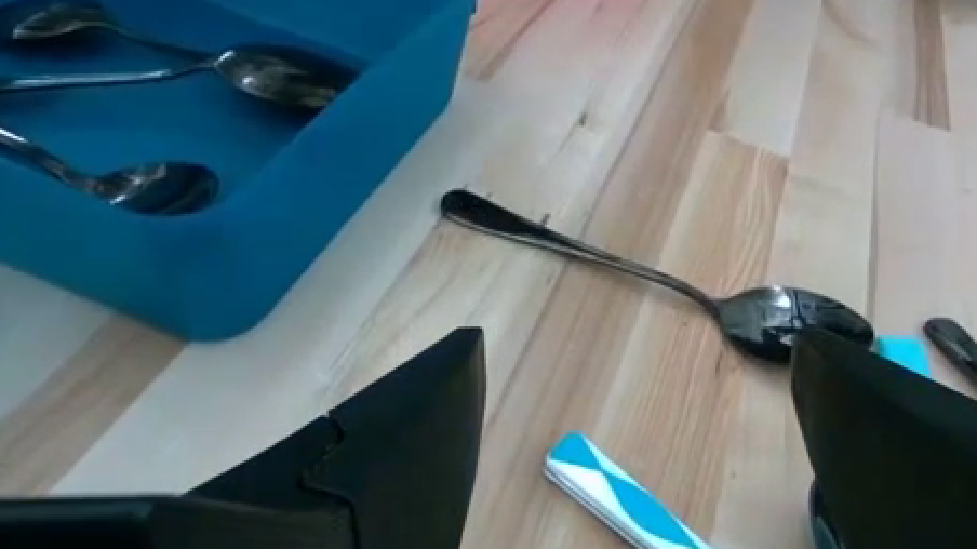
The side of the gripper that the dark spoon located at <742, 305> is on is the right.
The side of the gripper that the teal-striped spoon handle located at <651, 530> is on is the right.
The axial distance from the jaws to the dark spoon located at <742, 305> is 146 millimeters.
